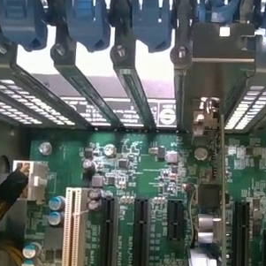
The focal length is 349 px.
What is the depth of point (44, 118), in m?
0.195
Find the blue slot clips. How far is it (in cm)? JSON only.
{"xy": [150, 12], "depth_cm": 10.3}
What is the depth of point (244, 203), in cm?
21.4
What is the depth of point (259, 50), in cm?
11.6
